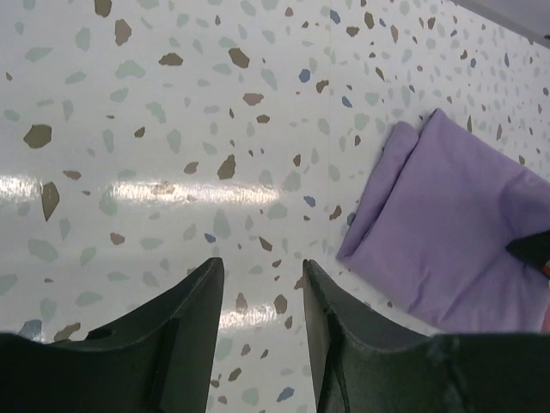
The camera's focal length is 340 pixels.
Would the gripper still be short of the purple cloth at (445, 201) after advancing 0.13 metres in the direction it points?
yes

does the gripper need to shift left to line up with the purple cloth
no

